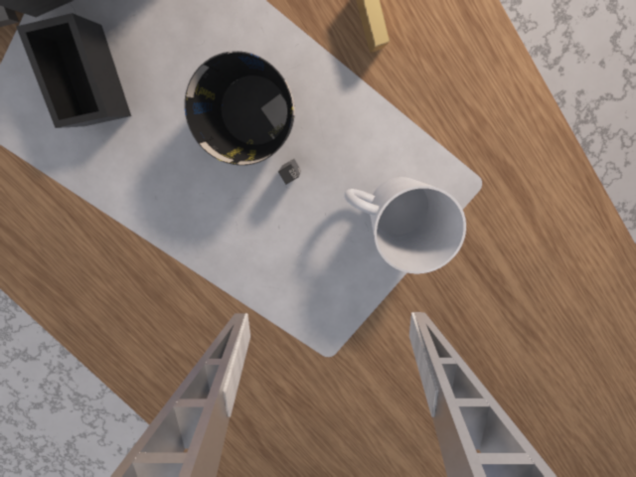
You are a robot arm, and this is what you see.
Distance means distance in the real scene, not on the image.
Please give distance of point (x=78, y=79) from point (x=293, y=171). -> 24.9 centimeters.
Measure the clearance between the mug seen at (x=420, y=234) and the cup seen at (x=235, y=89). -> 7.8 centimeters.
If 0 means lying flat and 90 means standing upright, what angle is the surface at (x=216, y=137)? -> 82°.
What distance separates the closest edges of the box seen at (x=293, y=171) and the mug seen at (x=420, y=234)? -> 4.9 centimeters.
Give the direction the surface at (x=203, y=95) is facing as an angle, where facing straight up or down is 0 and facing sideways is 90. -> 84°.
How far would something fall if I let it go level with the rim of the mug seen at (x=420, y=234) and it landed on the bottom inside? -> 9.7 centimeters.
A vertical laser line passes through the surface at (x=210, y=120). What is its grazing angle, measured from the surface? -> 10°.
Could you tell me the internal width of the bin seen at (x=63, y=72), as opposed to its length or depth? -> 4.2 centimeters.
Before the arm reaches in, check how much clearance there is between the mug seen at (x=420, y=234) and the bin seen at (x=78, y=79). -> 24.2 centimeters.
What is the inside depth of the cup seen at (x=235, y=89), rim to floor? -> 8.6 centimeters.
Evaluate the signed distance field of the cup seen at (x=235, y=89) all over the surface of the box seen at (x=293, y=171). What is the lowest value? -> 1.8 centimeters.
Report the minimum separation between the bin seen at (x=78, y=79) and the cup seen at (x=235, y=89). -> 8.8 centimeters.
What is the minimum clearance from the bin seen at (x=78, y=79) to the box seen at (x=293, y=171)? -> 17.1 centimeters.
